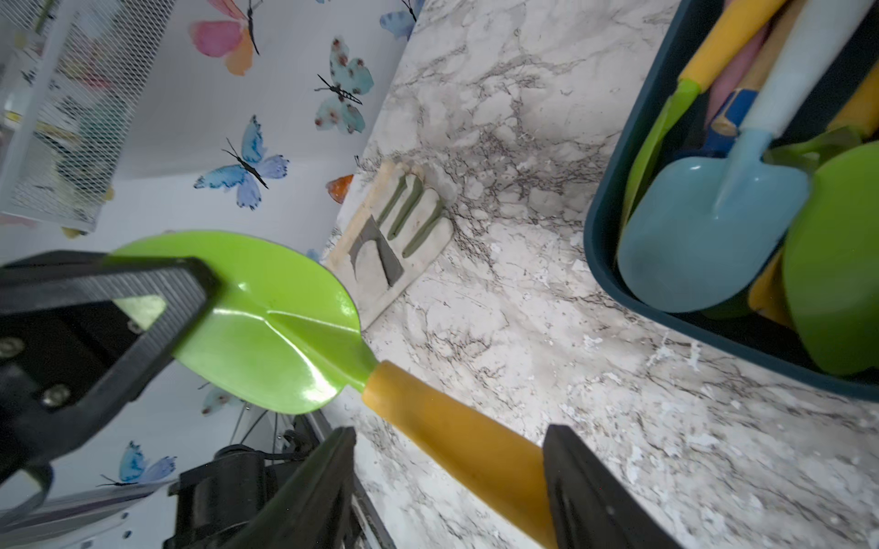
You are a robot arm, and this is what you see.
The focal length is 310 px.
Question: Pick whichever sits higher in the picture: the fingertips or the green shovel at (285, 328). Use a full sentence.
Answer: In the picture, the green shovel at (285, 328) appears higher than the fingertips.

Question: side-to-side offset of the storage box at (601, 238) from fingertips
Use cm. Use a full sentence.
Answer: Measured sideways from the fingers, the position of the storage box at (601, 238) is 10.6cm to the right.

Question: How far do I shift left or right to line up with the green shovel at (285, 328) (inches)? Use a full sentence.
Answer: The sideways correction needed to align the end effector with the green shovel at (285, 328) is 2.4in to the left.

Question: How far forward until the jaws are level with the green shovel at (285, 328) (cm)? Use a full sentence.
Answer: The axial distance from the jaws to the green shovel at (285, 328) is 3.6cm.

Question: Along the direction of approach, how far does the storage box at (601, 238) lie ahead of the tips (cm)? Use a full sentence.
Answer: The forward distance from the fingertips along the gripper's pointing direction to the storage box at (601, 238) is 13.3cm.

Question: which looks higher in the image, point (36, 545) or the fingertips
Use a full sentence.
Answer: The fingertips are higher in the image.

